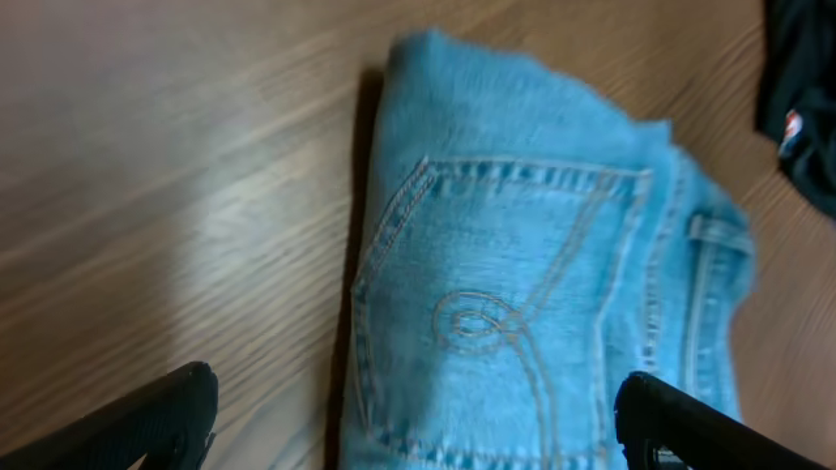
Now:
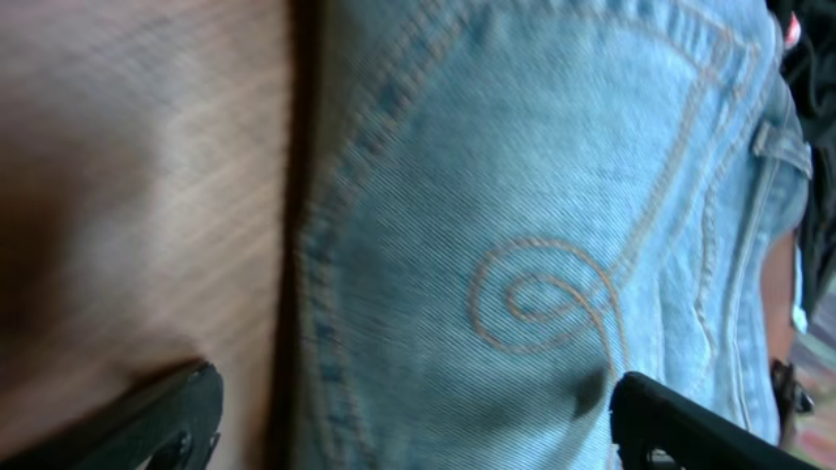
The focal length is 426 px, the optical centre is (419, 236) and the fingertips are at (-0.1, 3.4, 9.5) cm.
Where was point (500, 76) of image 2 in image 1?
[445, 210]
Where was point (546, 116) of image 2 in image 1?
[470, 228]
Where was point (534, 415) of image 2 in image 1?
[475, 392]
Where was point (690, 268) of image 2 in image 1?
[636, 323]
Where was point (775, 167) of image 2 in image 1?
[709, 248]
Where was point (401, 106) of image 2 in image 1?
[400, 223]
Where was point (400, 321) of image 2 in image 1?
[398, 332]
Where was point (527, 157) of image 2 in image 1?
[460, 248]
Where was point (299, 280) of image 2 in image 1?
[351, 311]
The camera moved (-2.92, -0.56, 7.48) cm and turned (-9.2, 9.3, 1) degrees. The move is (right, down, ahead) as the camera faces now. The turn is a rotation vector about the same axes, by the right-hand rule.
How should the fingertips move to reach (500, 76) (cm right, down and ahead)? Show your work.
Same point in image 1: (445, 210)
Lens distortion: small
Corrected for the turn = (445, 210) rotated by (9.2, -9.3, -1) degrees = (374, 140)
Shift in x = 374 - 500 = -126 px
Pixels from centre = 374 - 419 = -45 px
Depth = (focal length * move right - pixels from centre * move ahead) / shift = (426 * (-2.92) - (-45) * 7.48) / (-126) = (-1243.92 - (-336.6)) / (-126) = -907.32 / (-126) = 7.2 cm
Right of the camera = (x - centre x) * depth / focal length = (500 - 419) * 7.2 / 426 = 1.4 cm
Down from the camera = (y - centre y) * depth / focal length = (76 - 236) * 7.2 / 426 = -2.7 cm
From the fingertips = (right, down, depth) - fingertips = (1.4, -2.7, 7.2) - (-0.1, 3.4, 9.5) = (1.5, -6.1, -2.3) cm
Between the fingers? no
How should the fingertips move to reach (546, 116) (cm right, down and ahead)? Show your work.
Same point in image 1: (470, 228)
Lens distortion: small
Corrected for the turn = (470, 228) rotated by (9.2, -9.3, -1) degrees = (400, 159)
Shift in x = 400 - 546 = -146 px
Pixels from centre = 400 - 419 = -19 px
Depth = (focal length * move right - pixels from centre * move ahead) / shift = (426 * (-2.92) - (-19) * 7.48) / (-146) = (-1243.92 - (-142.12)) / (-146) = -1101.8 / (-146) = 7.5 cm
Right of the camera = (x - centre x) * depth / focal length = (546 - 419) * 7.5 / 426 = 2.2 cm
Down from the camera = (y - centre y) * depth / focal length = (116 - 236) * 7.5 / 426 = -2.1 cm
From the fingertips = (right, down, depth) - fingertips = (2.2, -2.1, 7.5) - (-0.1, 3.4, 9.5) = (2.3, -5.5, -2.0) cm
Between the fingers? no
